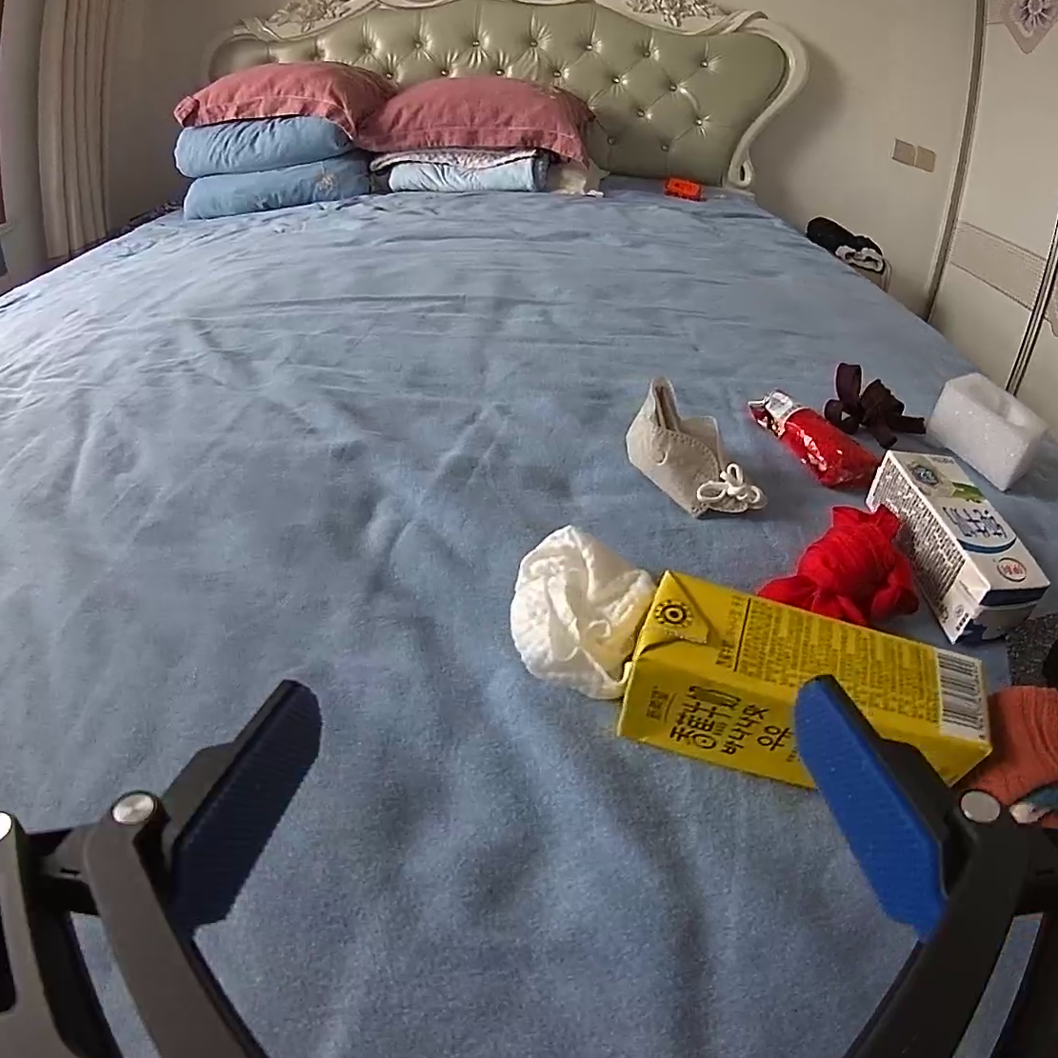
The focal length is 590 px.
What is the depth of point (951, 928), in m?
0.043
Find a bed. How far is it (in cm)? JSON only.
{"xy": [222, 455], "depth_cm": 31.8}
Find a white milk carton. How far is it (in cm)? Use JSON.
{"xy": [954, 544], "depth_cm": 22.8}
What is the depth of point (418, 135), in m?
1.276
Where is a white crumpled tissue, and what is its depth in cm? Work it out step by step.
Position in the image: (579, 611)
Endpoints: (554, 681), (598, 541)
Apparent size = √((598 − 554)² + (681 − 541)²) = 147 px
Physical size ≈ 5.2 cm
Depth = focal length × physical size ÷ apparent size = 590 × 5.2 ÷ 147 = 20.9 cm
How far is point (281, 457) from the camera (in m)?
0.320
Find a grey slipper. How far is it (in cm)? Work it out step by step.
Position in the image: (682, 458)
Endpoints: (638, 411), (748, 511)
Apparent size = √((748 − 638)² + (511 − 411)²) = 149 px
Physical size ≈ 7.8 cm
Depth = focal length × physical size ÷ apparent size = 590 × 7.8 ÷ 149 = 30.9 cm
